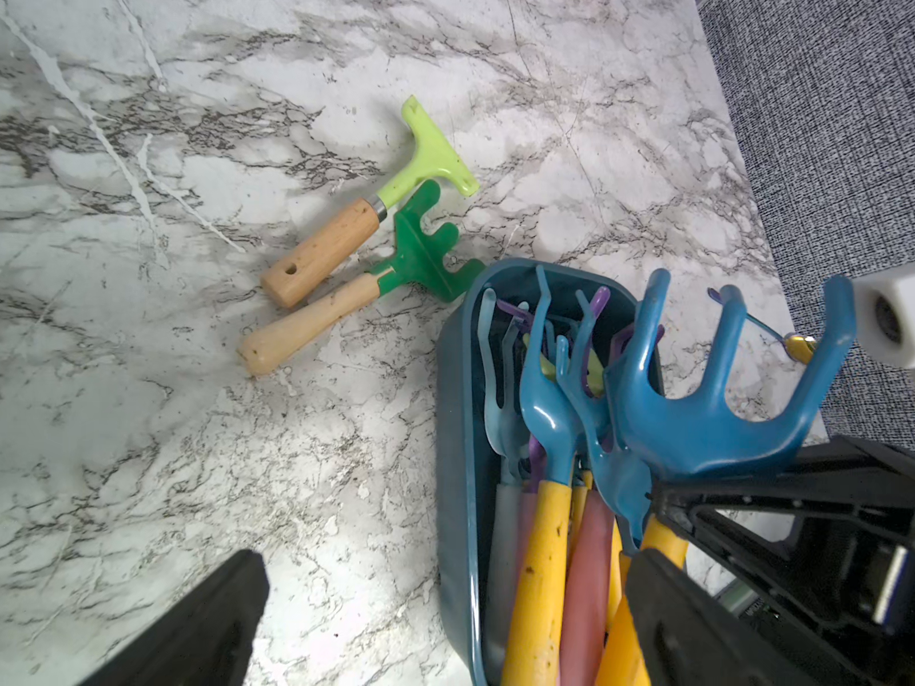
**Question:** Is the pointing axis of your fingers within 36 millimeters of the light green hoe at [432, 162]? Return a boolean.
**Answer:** False

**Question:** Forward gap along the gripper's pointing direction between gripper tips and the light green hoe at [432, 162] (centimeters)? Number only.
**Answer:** 22.7

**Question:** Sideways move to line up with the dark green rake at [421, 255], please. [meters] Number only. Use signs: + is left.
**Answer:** 0.013

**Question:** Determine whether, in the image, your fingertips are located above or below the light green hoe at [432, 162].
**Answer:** Below

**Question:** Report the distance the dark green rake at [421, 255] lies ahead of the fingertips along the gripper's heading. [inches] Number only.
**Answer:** 8.1

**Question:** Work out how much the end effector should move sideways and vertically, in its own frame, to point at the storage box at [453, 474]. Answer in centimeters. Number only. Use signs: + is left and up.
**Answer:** [-0.8, -6.8]

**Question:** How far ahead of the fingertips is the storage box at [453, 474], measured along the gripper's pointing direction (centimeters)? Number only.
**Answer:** 10.0

